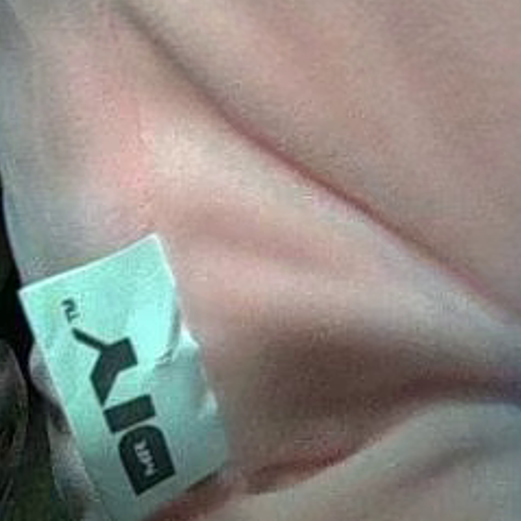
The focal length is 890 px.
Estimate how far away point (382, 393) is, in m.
0.099
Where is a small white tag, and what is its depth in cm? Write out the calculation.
Position in the image: (120, 352)
Edge pixels: (88, 264), (178, 494)
Apparent span = √((178 − 88)² + (494 − 264)²) = 247 px
Physical span ≈ 2.8 cm
Depth = focal length × physical span ÷ apparent span = 890 × 2.8 ÷ 247 = 10.1 cm
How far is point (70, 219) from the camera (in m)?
0.100
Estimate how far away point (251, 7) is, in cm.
9.6
